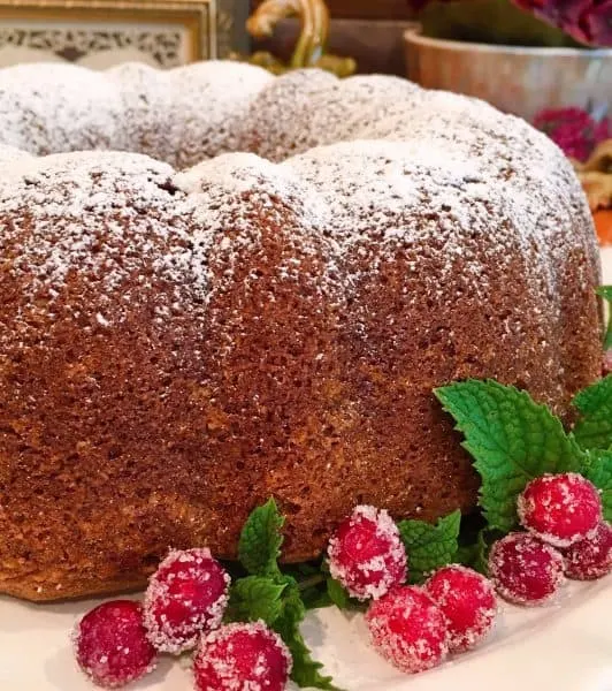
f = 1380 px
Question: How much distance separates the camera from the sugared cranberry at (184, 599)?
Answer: 27.1 cm

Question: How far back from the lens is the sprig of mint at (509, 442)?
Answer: 29.8 cm

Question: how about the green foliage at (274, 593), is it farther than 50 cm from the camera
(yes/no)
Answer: no

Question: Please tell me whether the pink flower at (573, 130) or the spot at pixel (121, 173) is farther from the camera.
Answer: the pink flower at (573, 130)

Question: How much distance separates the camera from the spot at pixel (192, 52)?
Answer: 52.1 cm

